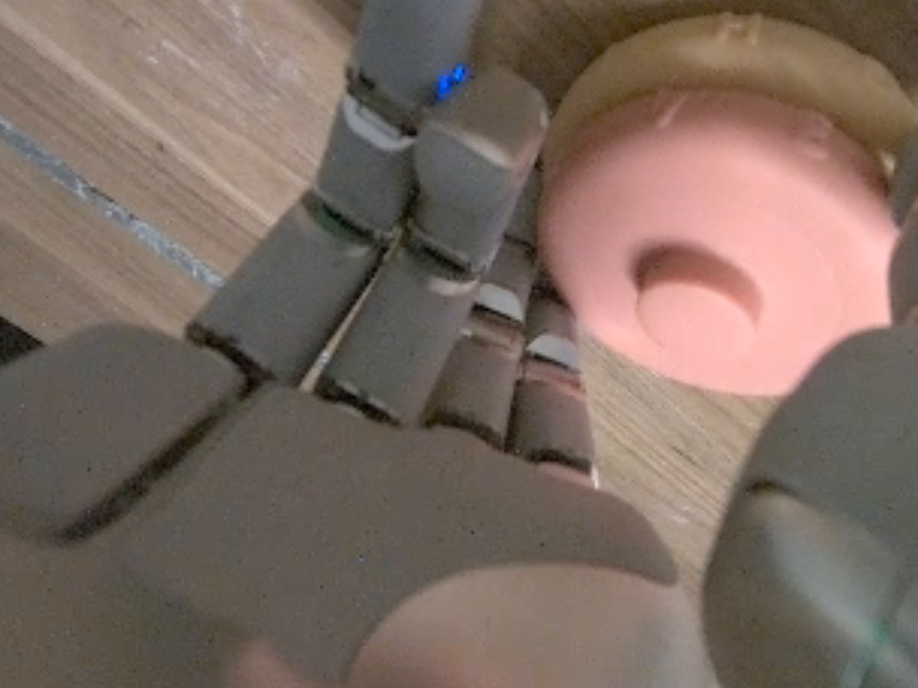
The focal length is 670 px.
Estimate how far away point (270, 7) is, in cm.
18.4
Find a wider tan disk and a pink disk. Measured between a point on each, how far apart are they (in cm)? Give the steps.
Wider tan disk: pixel (738, 58), depth ≈ 12.2 cm
Pink disk: pixel (723, 261), depth ≈ 12.9 cm
Gap in the image plane ≈ 3.4 cm
Depth gap = 12.9 − 12.2 = 0.7 cm
Distance = √(gap in the image plane² + depth gap²) = √(3.4² + 0.7²) = 3.5 cm
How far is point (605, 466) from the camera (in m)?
0.311
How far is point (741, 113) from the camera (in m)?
0.117
